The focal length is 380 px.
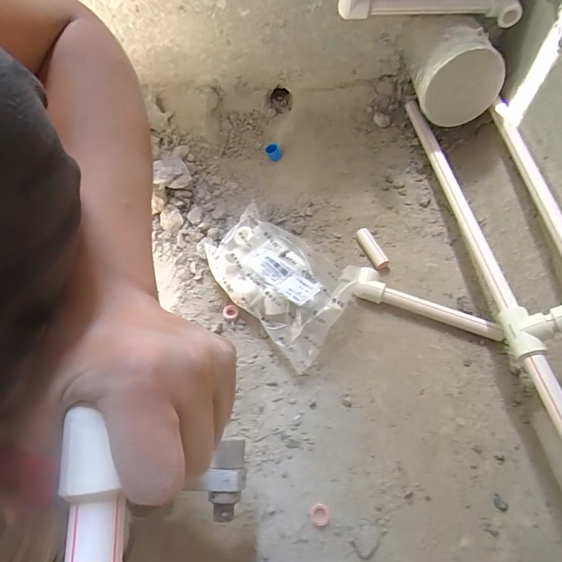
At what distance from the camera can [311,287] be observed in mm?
511

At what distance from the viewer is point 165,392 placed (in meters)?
0.15

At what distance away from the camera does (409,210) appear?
1.997ft

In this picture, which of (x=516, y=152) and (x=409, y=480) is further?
(x=516, y=152)

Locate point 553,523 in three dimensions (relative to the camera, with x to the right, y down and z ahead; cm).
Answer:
(29.6, 26.4, 41.5)

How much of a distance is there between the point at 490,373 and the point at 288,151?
473 mm

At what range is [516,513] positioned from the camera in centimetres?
42.3

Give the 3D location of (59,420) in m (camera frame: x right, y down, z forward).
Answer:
(-0.092, 0.058, 0.158)

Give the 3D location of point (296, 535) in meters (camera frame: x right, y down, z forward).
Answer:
(0.017, 0.284, 0.425)

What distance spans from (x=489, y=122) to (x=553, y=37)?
13.6cm

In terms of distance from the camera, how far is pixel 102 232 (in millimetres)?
219

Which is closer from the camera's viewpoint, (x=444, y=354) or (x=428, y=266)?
(x=444, y=354)

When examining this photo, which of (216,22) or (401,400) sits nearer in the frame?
(401,400)

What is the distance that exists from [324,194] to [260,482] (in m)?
0.43

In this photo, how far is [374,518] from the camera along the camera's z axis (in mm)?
430

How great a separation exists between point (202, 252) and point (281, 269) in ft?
0.42

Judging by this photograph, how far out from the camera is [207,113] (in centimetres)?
67.2

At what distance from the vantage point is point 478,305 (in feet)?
1.72

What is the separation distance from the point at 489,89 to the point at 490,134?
99 mm

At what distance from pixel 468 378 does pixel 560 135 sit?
32.8cm

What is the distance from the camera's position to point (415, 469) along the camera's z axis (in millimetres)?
450
